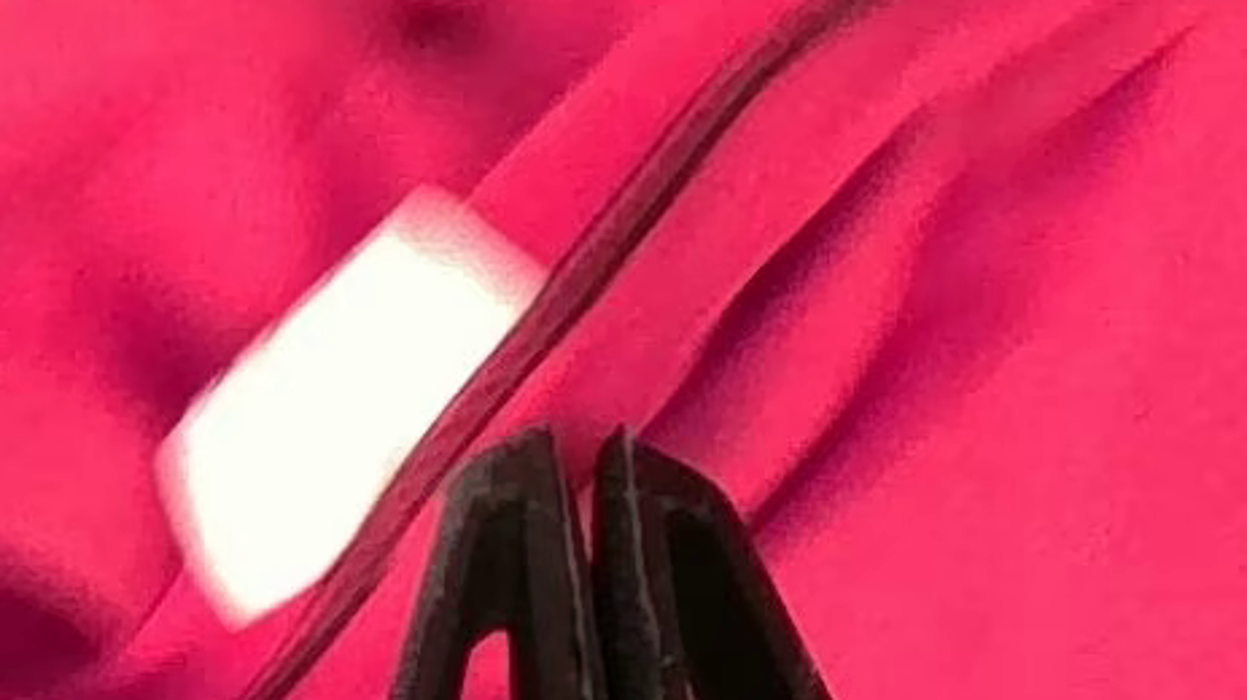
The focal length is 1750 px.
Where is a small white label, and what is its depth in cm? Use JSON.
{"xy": [340, 410], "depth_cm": 13.6}
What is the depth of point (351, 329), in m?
0.135
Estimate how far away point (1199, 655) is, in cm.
15.8
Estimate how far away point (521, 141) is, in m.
0.131
